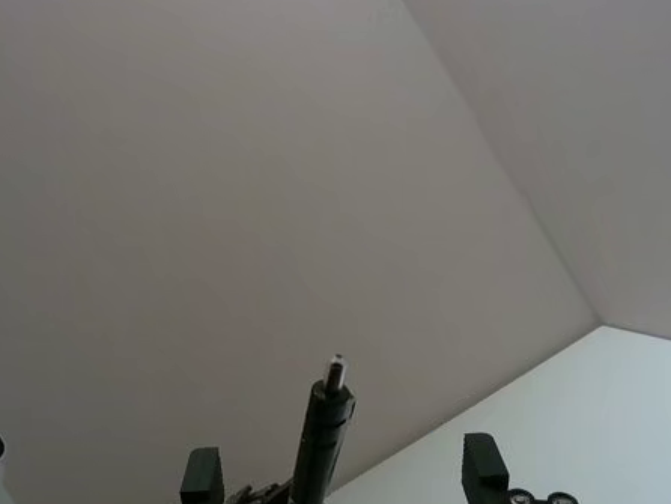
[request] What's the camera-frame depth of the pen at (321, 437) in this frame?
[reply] 171 millimetres
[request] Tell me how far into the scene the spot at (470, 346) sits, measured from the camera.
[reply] 774 millimetres
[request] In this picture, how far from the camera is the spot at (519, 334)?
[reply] 780 millimetres
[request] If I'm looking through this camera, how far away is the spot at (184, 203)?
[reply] 747 millimetres
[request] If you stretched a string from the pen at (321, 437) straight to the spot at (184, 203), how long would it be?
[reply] 615 millimetres
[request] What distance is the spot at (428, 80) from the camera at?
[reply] 788 millimetres
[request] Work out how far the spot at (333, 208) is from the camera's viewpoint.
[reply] 765 millimetres
